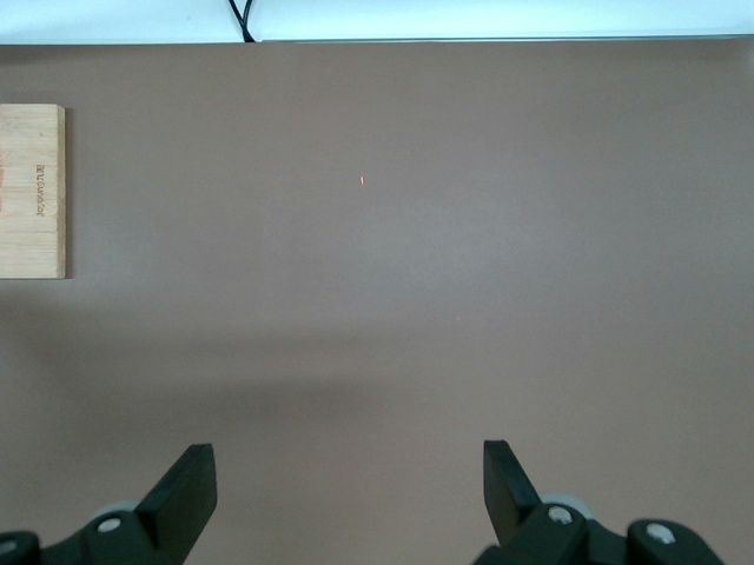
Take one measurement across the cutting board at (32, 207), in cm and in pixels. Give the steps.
Physical size: about 23.6 cm
Opposite edges: (32, 105), (32, 278)
Size in pixels = 278 - 105 = 173 px
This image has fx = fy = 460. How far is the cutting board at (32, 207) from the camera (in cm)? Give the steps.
Depth = focal length * physical size / size in pixels = 460 * 23.6 / 173 = 62.8 cm
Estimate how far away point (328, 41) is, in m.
0.626
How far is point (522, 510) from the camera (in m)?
0.113
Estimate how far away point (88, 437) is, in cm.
63.1
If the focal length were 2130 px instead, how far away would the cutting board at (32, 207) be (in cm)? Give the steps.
Depth = focal length * physical size / size in pixels = 2130 * 23.6 / 173 = 290.6 cm
